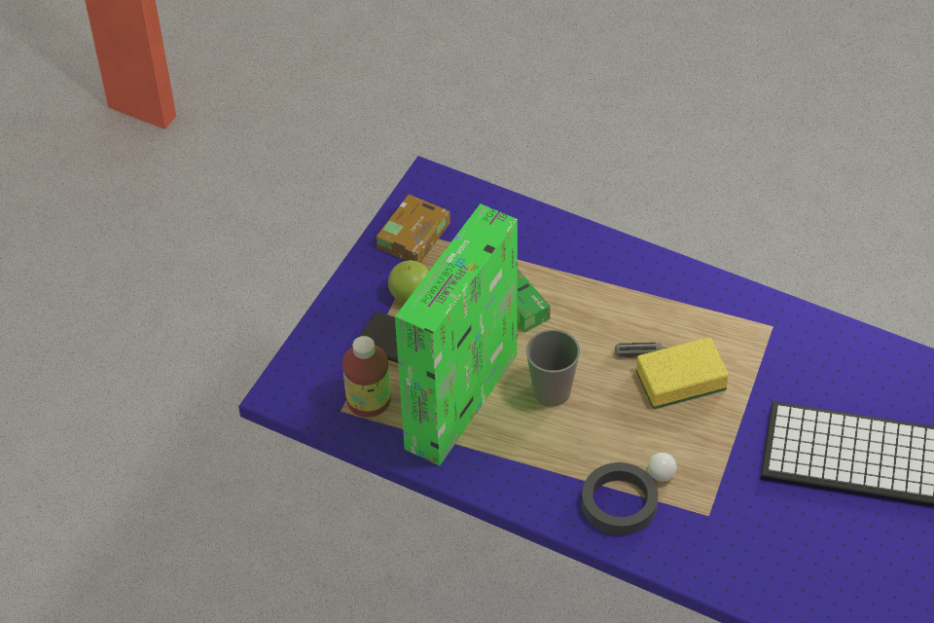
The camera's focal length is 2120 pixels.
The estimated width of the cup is 6 centimeters.
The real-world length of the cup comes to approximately 11 centimeters.
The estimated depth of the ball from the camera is 292 centimeters.
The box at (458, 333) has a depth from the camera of 282 centimeters.
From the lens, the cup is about 304 centimeters away.
